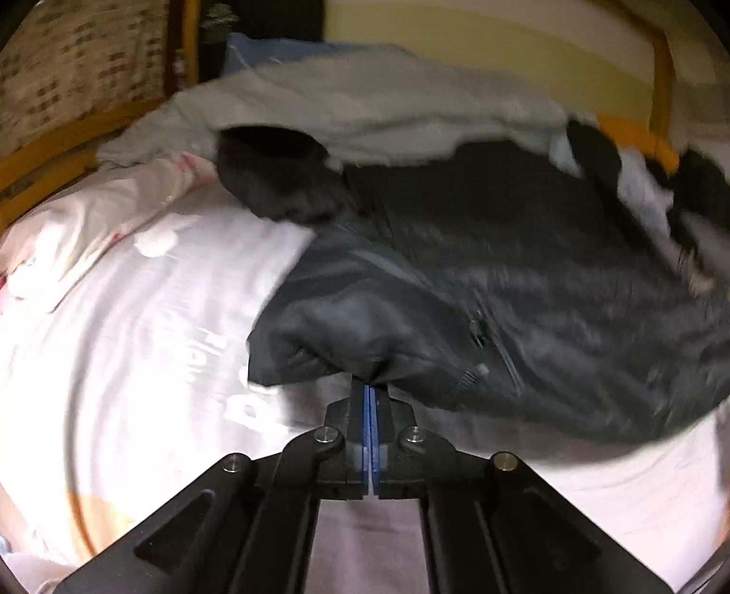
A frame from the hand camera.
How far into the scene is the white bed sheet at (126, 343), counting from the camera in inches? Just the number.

6.9

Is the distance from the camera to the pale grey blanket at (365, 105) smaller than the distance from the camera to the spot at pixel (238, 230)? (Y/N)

N

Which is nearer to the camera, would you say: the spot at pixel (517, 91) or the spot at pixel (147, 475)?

spot at pixel (147, 475)

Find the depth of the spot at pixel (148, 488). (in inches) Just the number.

3.9

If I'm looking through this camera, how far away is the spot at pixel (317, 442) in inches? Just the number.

3.0

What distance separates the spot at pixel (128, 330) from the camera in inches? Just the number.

7.4

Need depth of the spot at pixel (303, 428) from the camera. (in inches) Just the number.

5.7

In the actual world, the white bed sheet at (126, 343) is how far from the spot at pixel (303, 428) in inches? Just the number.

6.4

